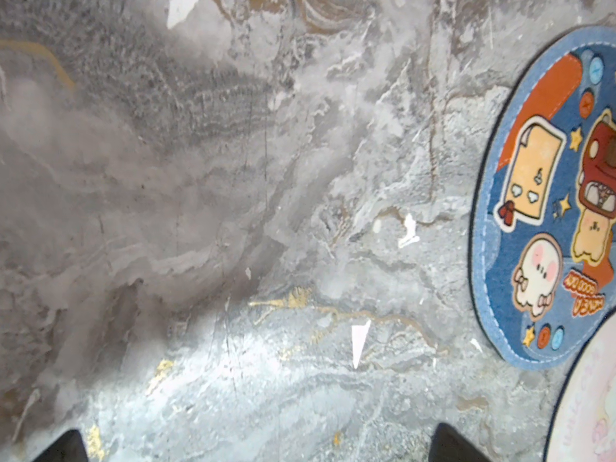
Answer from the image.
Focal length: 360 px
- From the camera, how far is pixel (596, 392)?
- 28.8 cm
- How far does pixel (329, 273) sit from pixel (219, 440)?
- 6.9 cm
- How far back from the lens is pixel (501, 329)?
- 20.6 cm
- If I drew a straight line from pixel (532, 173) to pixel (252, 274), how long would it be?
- 15.9 cm
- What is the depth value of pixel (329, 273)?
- 14.0 cm
